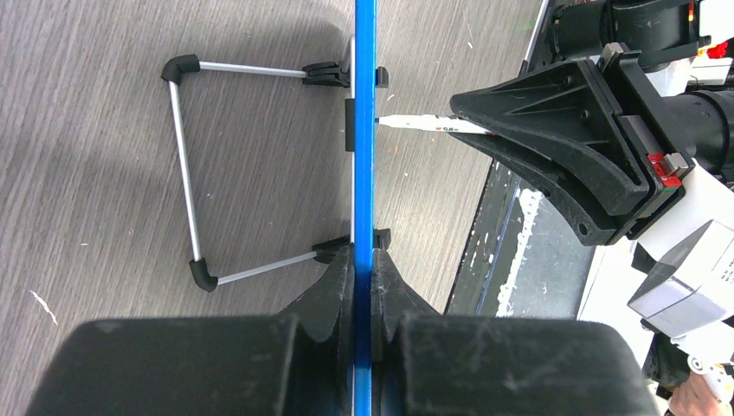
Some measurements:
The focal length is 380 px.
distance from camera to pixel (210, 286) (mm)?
Somewhere near 274 millimeters.
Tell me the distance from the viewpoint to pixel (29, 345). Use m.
The camera is 0.220 meters from pixel (29, 345).
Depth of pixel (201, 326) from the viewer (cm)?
Somewhere near 3.4 centimeters.
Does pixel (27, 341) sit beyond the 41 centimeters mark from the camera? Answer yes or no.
No
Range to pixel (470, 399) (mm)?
30 millimeters, roughly.
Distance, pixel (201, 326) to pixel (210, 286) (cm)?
roughly 26.4 centimeters
